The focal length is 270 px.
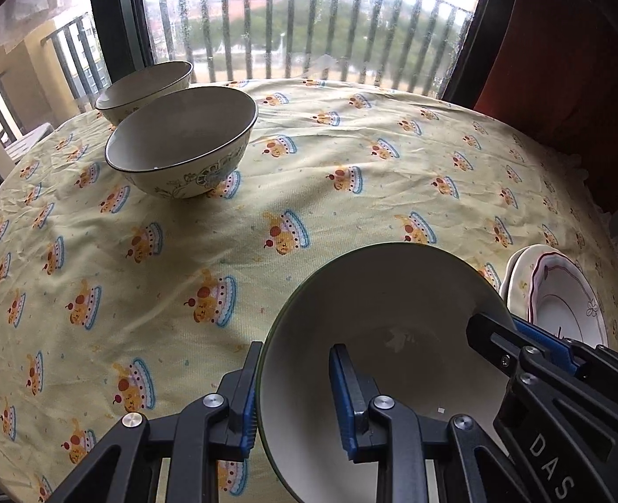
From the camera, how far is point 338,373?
0.305 feet

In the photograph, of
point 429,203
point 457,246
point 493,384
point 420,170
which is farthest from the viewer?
point 420,170

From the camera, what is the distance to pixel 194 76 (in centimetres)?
162.6

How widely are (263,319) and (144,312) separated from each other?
0.292 ft

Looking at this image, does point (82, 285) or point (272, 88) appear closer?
point (82, 285)

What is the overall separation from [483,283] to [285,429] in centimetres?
11.2

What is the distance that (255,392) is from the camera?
0.264 ft

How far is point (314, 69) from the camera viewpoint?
171.0 cm

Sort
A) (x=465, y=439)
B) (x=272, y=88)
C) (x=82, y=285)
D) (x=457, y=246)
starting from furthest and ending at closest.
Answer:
1. (x=272, y=88)
2. (x=457, y=246)
3. (x=82, y=285)
4. (x=465, y=439)

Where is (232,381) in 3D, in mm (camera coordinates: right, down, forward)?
(-27, 45, 85)

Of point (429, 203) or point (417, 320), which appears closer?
point (417, 320)

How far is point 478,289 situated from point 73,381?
276mm

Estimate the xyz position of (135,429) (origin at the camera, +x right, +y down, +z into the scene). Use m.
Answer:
(-0.049, 0.049, 0.052)

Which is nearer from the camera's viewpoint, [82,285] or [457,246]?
[82,285]

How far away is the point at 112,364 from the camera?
0.144 m

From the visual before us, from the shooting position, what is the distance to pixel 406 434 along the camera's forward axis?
0.058 meters

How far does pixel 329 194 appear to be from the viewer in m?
0.241

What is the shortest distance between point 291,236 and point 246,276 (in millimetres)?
49

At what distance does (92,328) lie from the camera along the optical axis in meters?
0.154

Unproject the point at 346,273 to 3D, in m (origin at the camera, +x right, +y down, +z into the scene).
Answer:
(0.016, 0.010, 0.118)

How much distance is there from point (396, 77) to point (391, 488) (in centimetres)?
233.2

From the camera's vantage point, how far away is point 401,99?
37.4 centimetres

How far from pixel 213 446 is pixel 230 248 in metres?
0.154
